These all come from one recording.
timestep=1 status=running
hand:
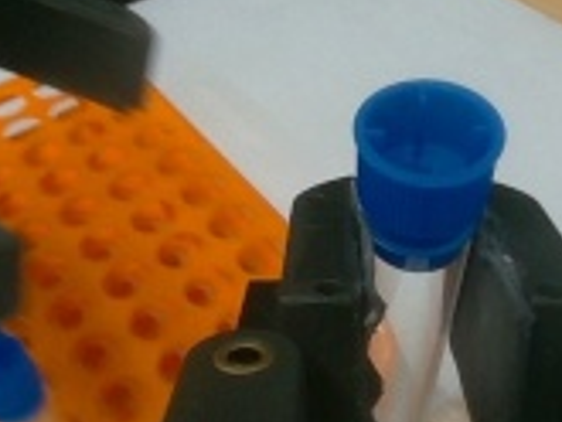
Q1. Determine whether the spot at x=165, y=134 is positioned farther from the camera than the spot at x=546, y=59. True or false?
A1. false

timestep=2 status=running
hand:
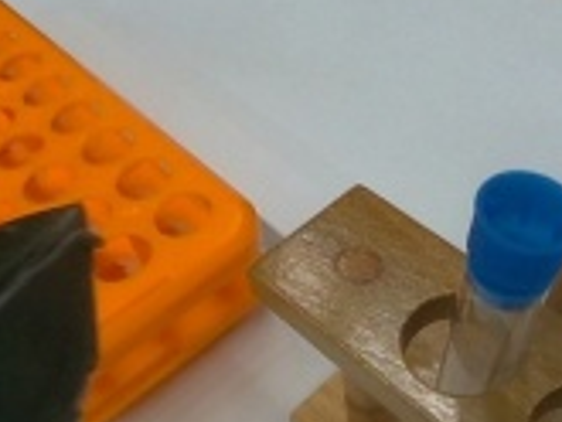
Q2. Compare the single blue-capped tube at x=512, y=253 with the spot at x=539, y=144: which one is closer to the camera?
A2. the single blue-capped tube at x=512, y=253

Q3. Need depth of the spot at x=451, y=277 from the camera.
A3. 5.9 in

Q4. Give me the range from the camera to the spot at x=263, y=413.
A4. 9.1 in

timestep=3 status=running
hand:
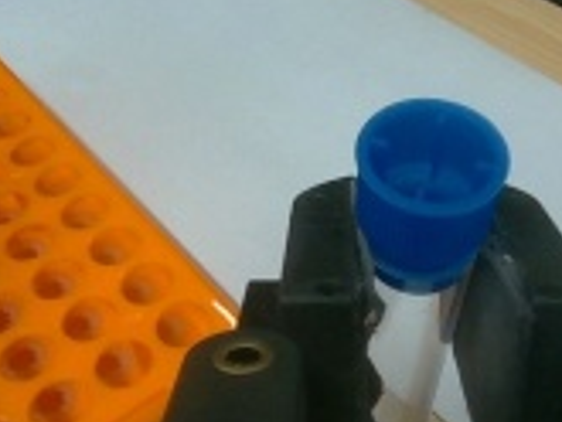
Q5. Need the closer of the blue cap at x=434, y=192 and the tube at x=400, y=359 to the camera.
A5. the blue cap

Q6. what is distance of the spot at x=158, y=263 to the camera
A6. 10.5 in

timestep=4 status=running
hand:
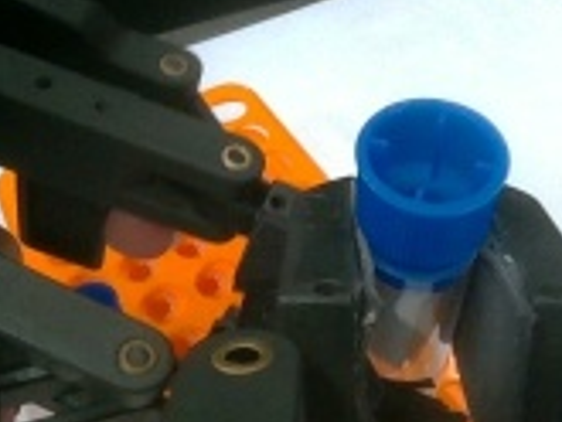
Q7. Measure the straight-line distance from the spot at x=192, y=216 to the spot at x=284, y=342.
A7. 2.8 in

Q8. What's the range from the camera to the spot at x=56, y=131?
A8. 5.1 in

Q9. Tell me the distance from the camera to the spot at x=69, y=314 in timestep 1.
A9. 10.7 in

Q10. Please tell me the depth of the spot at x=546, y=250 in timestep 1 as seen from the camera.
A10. 3.1 in

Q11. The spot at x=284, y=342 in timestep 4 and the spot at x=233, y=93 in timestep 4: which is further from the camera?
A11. the spot at x=233, y=93 in timestep 4

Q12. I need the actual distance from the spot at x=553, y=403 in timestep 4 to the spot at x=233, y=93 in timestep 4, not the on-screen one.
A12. 11.8 in

